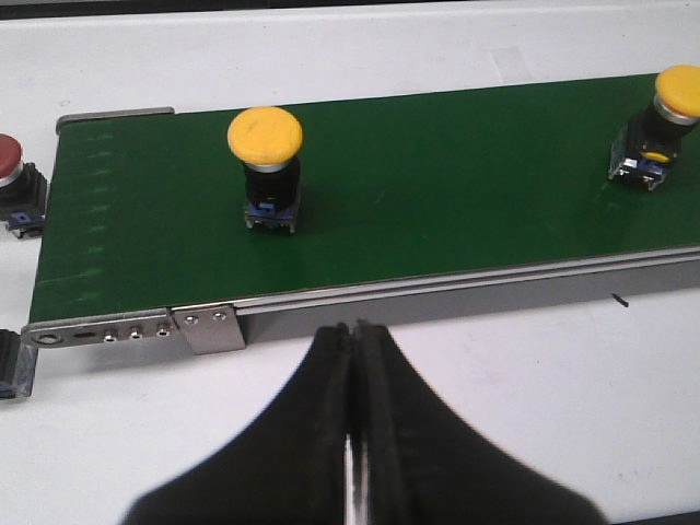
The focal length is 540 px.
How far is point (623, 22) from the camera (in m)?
0.568
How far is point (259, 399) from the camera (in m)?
0.349
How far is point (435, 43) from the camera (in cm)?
53.8
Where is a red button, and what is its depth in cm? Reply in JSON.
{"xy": [11, 150], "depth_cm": 34.9}
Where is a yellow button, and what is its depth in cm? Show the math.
Position in the image: (266, 136)
Opposite edges: (228, 135), (302, 135)
Size in the image = 302 - 228 = 74 px
Physical size ≈ 3.8 cm
Depth = focal length * physical size / size in the image = 540 * 3.8 / 74 = 27.7 cm
